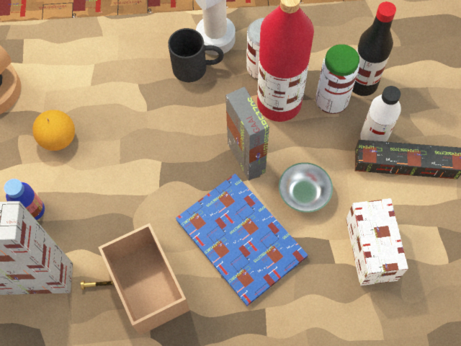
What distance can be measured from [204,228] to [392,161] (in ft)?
1.19

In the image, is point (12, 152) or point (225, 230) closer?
point (225, 230)

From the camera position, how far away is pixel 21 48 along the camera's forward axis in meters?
1.32

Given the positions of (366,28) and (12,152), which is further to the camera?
(366,28)

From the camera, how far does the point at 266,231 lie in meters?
1.14

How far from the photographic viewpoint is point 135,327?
1.02 m

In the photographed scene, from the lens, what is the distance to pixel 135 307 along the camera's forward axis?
1.10 metres

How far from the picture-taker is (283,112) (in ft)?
3.96

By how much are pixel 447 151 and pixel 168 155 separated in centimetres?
51.8

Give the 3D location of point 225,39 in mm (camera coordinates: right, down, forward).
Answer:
(-11, -268, 1281)

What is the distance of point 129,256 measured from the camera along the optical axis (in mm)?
1133

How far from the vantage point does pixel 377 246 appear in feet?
3.46

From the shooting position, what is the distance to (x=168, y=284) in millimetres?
1112

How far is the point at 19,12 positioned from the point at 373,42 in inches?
56.92

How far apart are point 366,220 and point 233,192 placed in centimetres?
24.6

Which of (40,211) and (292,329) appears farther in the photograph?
(40,211)

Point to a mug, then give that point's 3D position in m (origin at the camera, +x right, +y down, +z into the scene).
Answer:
(189,47), at (-0.082, -0.253, 1.284)

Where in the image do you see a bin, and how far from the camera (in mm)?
(144,279), 1116 mm

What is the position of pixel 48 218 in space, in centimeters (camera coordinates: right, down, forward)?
(-33.3, 8.4, 116.8)
